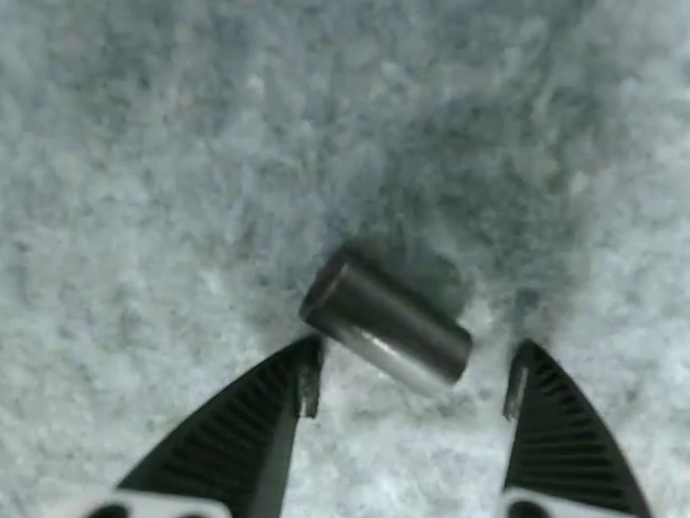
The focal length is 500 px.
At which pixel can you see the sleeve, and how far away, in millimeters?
(389, 320), 102 millimeters

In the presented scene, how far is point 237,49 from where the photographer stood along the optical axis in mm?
92

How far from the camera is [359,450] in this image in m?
0.124

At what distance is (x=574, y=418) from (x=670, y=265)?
4.4 cm

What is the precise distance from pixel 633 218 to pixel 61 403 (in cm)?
13.4

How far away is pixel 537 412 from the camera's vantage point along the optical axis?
0.095 meters

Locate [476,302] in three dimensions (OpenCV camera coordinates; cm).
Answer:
(2.9, 1.0, 11.1)

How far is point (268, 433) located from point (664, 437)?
102 millimetres

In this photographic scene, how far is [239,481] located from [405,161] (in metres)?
0.065

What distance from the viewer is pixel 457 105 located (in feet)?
0.316

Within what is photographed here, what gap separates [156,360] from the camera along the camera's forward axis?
0.113 meters

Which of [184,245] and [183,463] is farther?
[184,245]

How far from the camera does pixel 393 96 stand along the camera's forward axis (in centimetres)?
9.6

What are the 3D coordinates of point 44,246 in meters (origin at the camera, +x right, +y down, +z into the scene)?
(-0.062, -0.002, 0.104)

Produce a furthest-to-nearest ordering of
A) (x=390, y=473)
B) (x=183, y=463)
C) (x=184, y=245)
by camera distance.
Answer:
(x=390, y=473)
(x=184, y=245)
(x=183, y=463)

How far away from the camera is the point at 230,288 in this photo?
10.8cm

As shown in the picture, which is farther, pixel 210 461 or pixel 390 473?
pixel 390 473

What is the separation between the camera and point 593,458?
0.274 ft
